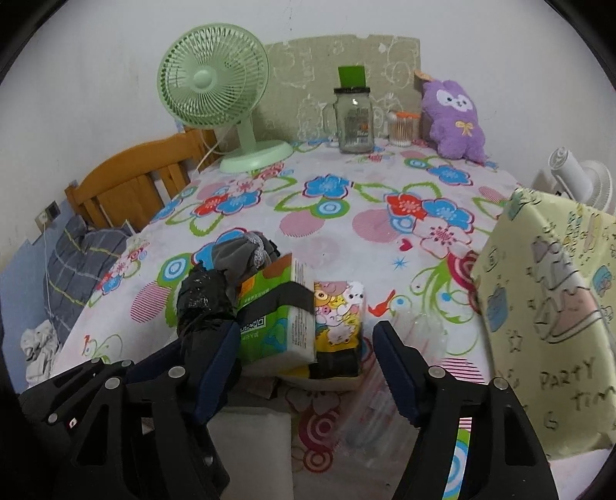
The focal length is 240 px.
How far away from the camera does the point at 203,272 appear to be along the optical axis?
16.4 centimetres

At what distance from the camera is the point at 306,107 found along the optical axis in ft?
1.623

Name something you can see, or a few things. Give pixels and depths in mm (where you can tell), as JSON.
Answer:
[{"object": "fan", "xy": [214, 81], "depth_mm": 282}, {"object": "yellow box", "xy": [547, 308]}, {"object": "green tissue pack", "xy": [273, 312], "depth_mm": 131}]

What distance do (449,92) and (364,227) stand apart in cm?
43.4

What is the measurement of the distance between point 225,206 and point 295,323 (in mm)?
277

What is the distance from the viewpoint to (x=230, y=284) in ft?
0.553

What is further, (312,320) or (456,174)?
(456,174)

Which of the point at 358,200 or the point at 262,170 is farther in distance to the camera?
the point at 262,170

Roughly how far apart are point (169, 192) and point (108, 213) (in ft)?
1.422

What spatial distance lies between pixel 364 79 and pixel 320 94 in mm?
161

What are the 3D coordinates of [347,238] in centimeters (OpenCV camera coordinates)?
(4.3, -2.6, 24.3)

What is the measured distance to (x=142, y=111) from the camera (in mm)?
494

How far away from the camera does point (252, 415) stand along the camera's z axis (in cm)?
11.4

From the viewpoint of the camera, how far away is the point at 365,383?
0.412 feet

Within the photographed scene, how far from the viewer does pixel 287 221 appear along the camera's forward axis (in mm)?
282

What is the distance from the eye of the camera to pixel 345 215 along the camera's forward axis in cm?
27.4

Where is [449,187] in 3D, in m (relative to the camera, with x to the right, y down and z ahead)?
(0.218, -0.117, 0.301)
